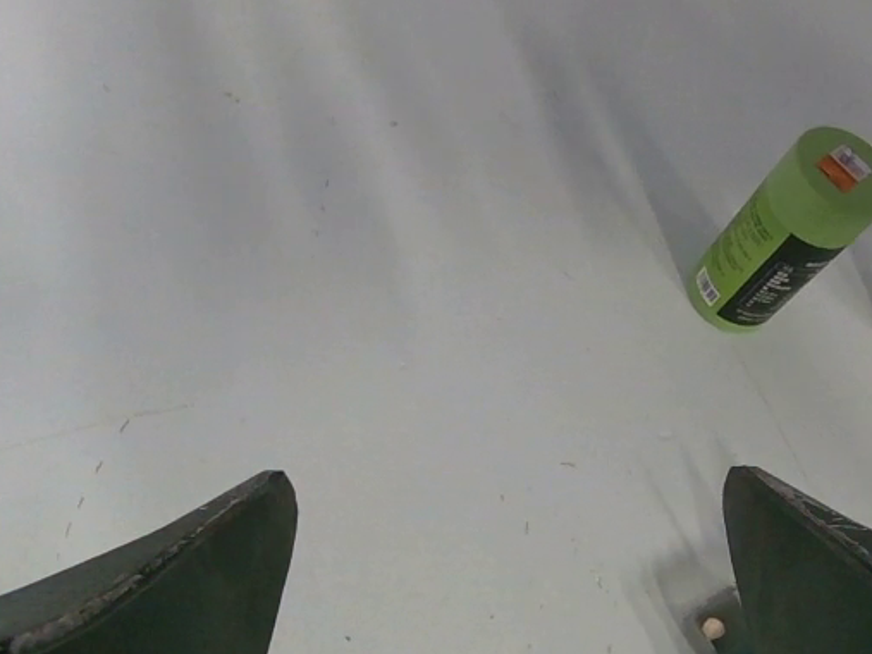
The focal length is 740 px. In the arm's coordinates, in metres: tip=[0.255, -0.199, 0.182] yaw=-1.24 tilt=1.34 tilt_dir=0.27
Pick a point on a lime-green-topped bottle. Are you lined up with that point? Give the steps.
Lime-green-topped bottle: at (788, 234)
Where the gripper would land if lowered straight down: (408, 629)
Error right in the image ≈ 0.150 m
Error up in the image ≈ 0.163 m
Image right, in the arm's axes = (cos(yaw), sin(yaw)) = (cos(-1.24), sin(-1.24)) = (0.325, -0.946)
Image up, in the arm's axes = (-sin(yaw), cos(yaw)) = (0.946, 0.325)
Move = error right × image right + error up × image up = 0.150 × (0.325, -0.946) + 0.163 × (0.946, 0.325) = (0.203, -0.089) m
New position = tip + move = (0.255, -0.199) + (0.203, -0.089) = (0.458, -0.288) m
Distance to move = √(0.203² + (-0.089)²) = 0.222 m
Lined up (within 0.02 m)? 0.222 ≥ 0.02, so no
